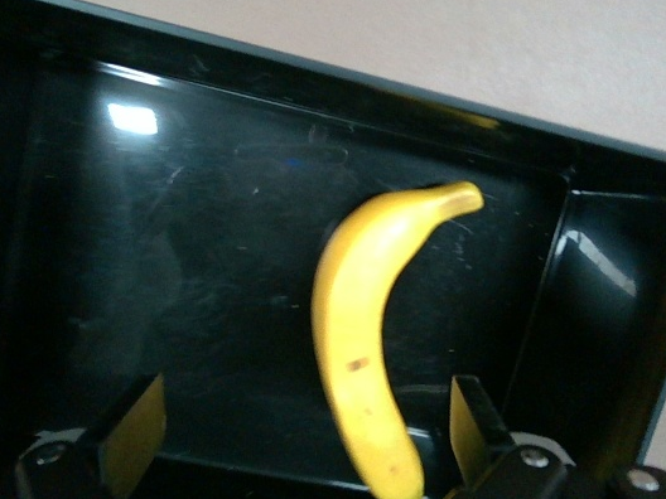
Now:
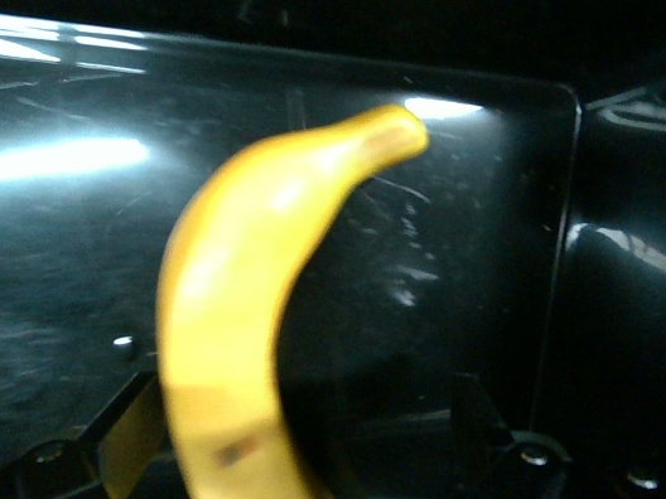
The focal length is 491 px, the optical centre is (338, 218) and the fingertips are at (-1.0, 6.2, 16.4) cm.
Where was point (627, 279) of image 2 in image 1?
[589, 285]
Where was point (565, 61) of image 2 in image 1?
[565, 165]
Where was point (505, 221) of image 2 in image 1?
[516, 250]
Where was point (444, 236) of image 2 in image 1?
[479, 256]
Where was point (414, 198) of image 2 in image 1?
[464, 231]
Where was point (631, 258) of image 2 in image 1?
[595, 271]
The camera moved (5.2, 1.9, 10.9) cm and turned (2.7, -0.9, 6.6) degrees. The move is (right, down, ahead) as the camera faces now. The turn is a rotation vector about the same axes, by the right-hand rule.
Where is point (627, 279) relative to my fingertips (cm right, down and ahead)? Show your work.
In image 1: (589, 285)
Lens distortion: small, but there's too little parallax to triangulate reliably
Depth by eye ≈ 14.6 cm
Right of the camera = (x − centre x) × depth / focal length = (627 − 338) × 14.6 / 491 = 8.6 cm
Down from the camera = (y − centre y) × depth / focal length = (279 − 218) × 14.6 / 491 = 1.8 cm
Offset = (right, down, depth) − fingertips = (8.6, 1.8, 14.6) − (-1.0, 6.2, 16.4) = (9.6, -4.4, -1.8) cm
Between the fingers? no
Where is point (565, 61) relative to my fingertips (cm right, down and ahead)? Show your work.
In image 1: (565, 165)
Lens distortion: small
With the camera's turn undone = (565, 165) rotated by (-2.7, 0.9, -6.6) degrees = (567, 162)
Disparity in y = 162 − 61 = 101 px
Pixels from centre = 162 − 218 = -56 px
Depth = (focal length × move down − pixels from centre × move ahead) / disparity = (491 × 1.9 − (-56) × 10.9) / 101 = (932.9 − (-610.4)) / 101 = 1543.3 / 101 = 15.3 cm
Right of the camera = (x − centre x) × depth / focal length = (565 − 338) × 15.3 / 491 = 7.1 cm
Down from the camera = (y − centre y) × depth / focal length = (61 − 218) × 15.3 / 491 = -4.9 cm
Offset = (right, down, depth) − fingertips = (7.1, -4.9, 15.3) − (-1.0, 6.2, 16.4) = (8.1, -11.1, -1.1) cm
Between the fingers? no
